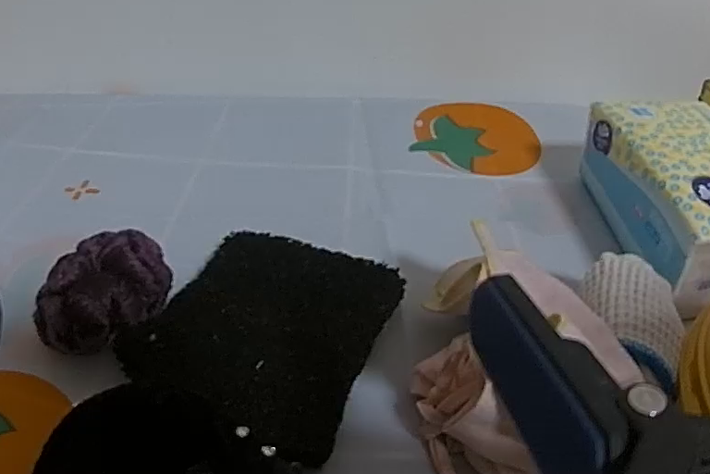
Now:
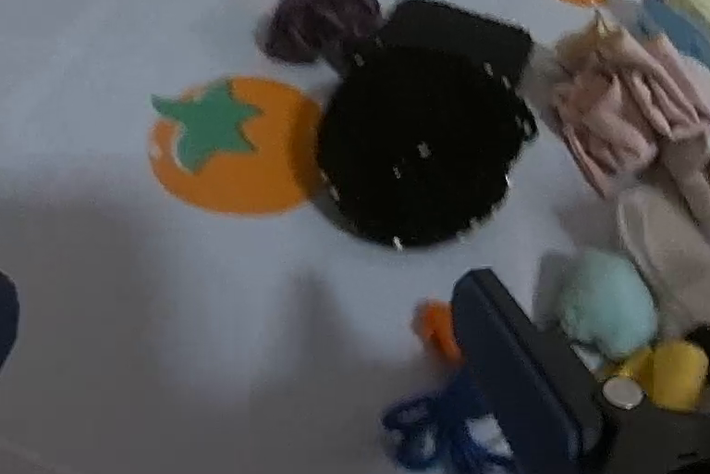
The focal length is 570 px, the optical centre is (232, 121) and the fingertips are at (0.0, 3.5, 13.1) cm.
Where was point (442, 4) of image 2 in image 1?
[279, 239]
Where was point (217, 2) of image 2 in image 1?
[13, 255]
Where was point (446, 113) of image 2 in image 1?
out of view
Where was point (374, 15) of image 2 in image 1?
[155, 292]
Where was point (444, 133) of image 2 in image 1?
out of view
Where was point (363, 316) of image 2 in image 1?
out of view
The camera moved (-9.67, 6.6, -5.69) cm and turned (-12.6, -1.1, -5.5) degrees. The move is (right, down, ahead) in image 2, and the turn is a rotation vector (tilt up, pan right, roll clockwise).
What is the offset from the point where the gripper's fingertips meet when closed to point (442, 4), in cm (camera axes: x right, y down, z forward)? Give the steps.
In image 1: (279, 239)
Lens distortion: too large to triangulate
Estimated depth ≈ 29.9 cm
Right of the camera ≈ 11.8 cm
Down from the camera ≈ -6.6 cm
Offset = (right, down, depth) - fingertips = (11.8, -6.6, 29.9) - (0.0, 3.5, 13.1) = (11.8, -10.1, 16.8) cm
Between the fingers? no
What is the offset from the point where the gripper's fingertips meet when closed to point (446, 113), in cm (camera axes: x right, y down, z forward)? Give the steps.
In image 1: out of view, so can't triangulate
Estimated depth ≈ 18.5 cm
Right of the camera ≈ 7.3 cm
Down from the camera ≈ -0.3 cm
Offset = (right, down, depth) - fingertips = (7.3, -0.3, 18.5) - (0.0, 3.5, 13.1) = (7.3, -3.8, 5.4) cm
Between the fingers? no
